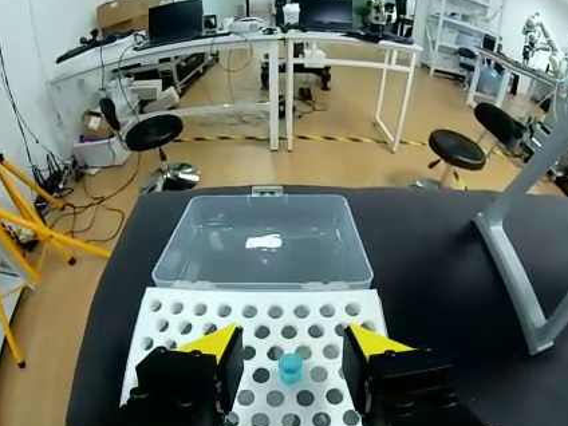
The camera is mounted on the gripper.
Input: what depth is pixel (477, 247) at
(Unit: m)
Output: About 0.24 metres
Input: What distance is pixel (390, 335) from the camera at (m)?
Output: About 0.19 metres
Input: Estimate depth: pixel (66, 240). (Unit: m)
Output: About 0.96 metres
